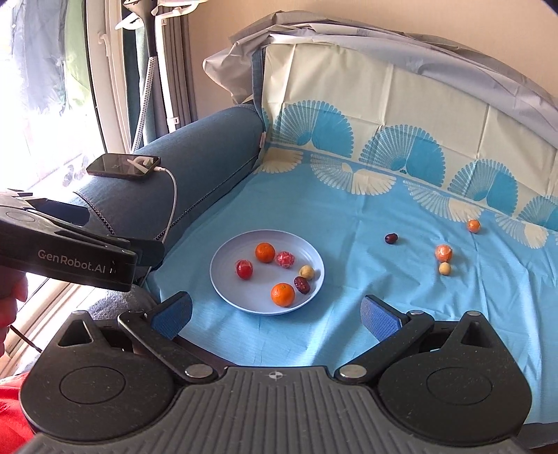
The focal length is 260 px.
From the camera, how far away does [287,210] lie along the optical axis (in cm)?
62.2

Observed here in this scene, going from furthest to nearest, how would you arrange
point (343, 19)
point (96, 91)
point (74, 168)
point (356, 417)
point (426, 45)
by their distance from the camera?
point (74, 168) → point (96, 91) → point (343, 19) → point (426, 45) → point (356, 417)

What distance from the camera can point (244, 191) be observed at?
2.171 ft

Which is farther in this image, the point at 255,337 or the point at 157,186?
the point at 157,186

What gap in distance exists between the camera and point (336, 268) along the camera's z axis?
18.95 inches

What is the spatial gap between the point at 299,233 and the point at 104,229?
0.386m

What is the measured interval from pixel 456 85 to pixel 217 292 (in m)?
0.809

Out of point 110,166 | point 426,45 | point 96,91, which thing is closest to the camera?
point 110,166

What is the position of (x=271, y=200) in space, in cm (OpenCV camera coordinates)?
(-1.4, -8.2, 64.7)

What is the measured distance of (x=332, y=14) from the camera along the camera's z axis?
0.658 meters

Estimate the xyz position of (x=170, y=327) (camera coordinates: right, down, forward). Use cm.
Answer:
(-4.6, 4.0, 10.2)

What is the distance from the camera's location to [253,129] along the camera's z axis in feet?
2.492

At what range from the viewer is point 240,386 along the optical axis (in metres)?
0.052

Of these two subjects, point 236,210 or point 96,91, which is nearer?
point 236,210

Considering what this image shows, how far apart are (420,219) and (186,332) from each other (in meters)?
0.586

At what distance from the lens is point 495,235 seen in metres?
0.537

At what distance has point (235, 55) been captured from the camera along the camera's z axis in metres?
0.707

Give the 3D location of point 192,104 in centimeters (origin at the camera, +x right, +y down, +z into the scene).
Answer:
(-40.2, -61.6, 109.0)

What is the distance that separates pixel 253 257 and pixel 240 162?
13.34 inches

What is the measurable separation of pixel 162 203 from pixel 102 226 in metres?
0.133

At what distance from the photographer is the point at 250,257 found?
49.3 cm

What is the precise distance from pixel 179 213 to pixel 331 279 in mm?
332

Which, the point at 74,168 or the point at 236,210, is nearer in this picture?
the point at 236,210
